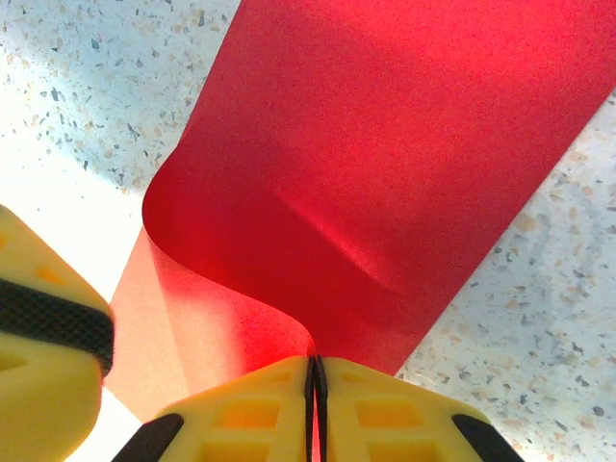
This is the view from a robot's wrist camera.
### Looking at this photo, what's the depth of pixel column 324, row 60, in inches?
4.0 in.

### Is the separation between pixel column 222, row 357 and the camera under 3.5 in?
No.

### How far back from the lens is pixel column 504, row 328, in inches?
3.7 in.

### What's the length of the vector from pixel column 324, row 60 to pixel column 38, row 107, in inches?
4.6 in.

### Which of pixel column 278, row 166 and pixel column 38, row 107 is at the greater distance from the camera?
Pixel column 38, row 107.

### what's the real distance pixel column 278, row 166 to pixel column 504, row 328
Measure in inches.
2.9 in.

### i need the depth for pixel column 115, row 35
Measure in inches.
5.0 in.

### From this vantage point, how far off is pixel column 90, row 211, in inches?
5.6 in.

